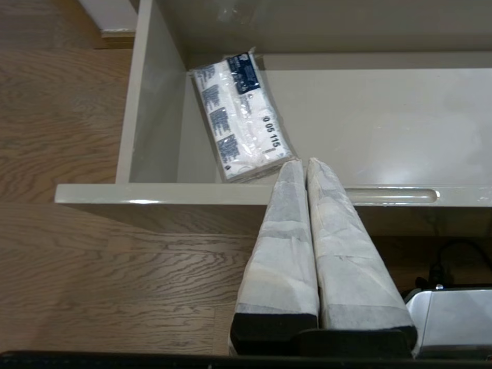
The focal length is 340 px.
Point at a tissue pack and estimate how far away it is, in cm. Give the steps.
Position in the image: (239, 115)
Edges: (221, 61), (262, 175)
Span in the image = √((262 − 221)² + (175 − 61)²) = 121 px
Real span ≈ 19.4 cm
Depth = focal length × real span ÷ span in the image = 340 × 19.4 ÷ 121 = 54.5 cm
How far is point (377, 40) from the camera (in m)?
0.532
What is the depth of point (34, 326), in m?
0.870
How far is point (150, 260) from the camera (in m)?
0.885
